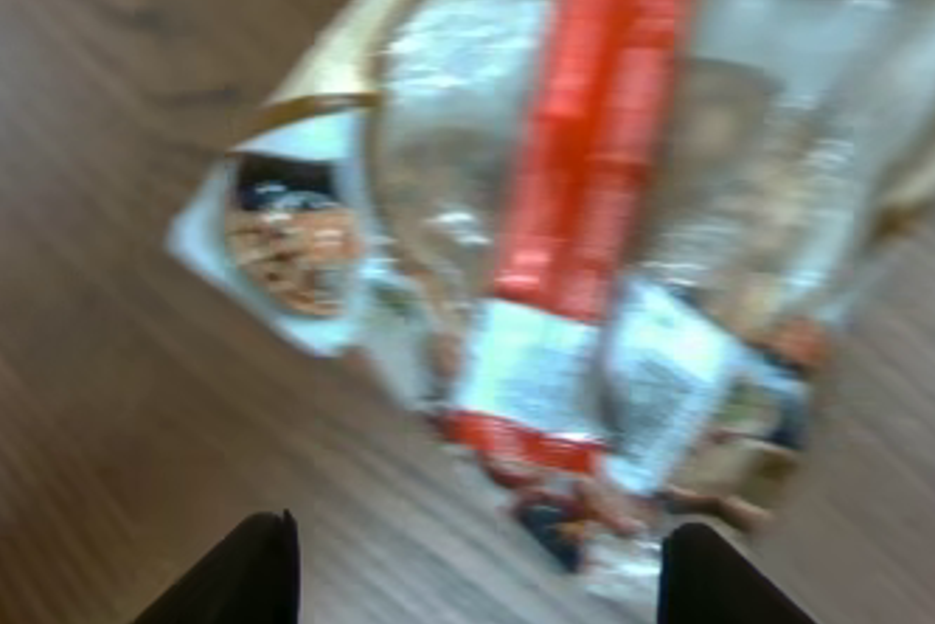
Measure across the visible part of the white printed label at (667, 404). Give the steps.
True size ~ 2.3 cm
Edge pixels: (608, 365), (701, 427)
Apparent size = sqrt((701 - 608)**2 + (427 - 365)**2) = 112 px
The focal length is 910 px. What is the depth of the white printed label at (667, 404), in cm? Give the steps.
Depth = focal length * true size / apparent size = 910 * 2.3 / 112 = 18.7 cm
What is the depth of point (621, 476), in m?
0.19
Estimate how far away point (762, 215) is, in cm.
18.6
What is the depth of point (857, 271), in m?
0.19
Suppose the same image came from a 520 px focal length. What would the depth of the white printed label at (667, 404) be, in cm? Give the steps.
Depth = focal length * true size / apparent size = 520 * 2.3 / 112 = 10.7 cm
